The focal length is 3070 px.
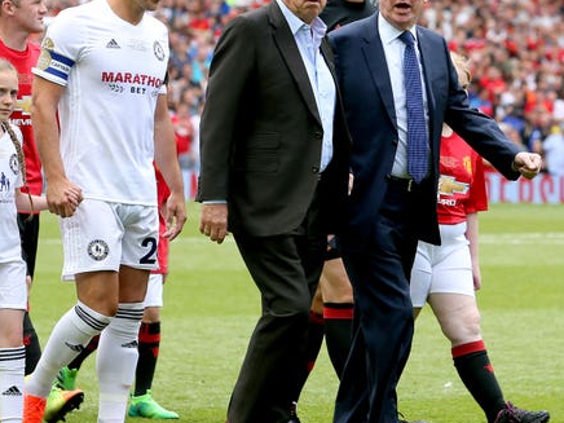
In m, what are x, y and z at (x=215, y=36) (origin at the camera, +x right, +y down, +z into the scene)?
(-1.32, -3.46, 60.89)

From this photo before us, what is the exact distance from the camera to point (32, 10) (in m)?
15.9

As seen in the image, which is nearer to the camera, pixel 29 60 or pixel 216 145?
pixel 216 145

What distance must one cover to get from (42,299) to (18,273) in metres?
13.6

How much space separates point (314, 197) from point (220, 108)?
639 mm

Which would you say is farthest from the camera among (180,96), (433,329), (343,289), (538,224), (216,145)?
(180,96)

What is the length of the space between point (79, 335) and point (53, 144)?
87cm

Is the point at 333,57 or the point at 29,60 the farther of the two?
the point at 29,60

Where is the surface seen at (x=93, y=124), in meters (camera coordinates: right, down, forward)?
(-0.81, -0.37, 13.25)

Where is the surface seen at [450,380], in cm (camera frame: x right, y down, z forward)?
(105, 105, 1911)

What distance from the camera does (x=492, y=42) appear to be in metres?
66.6

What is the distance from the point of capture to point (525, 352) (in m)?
21.6

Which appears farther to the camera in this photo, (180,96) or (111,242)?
(180,96)

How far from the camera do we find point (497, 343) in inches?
888

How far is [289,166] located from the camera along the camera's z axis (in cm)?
1269

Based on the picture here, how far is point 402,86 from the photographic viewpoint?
44.6ft

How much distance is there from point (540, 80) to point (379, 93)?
2077 inches

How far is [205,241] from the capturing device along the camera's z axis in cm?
4105

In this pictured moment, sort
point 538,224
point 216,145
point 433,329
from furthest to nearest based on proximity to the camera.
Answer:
point 538,224 → point 433,329 → point 216,145

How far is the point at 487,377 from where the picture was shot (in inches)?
593

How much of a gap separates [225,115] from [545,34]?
188 ft

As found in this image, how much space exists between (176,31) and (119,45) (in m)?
47.3

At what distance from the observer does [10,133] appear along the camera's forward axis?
543 inches
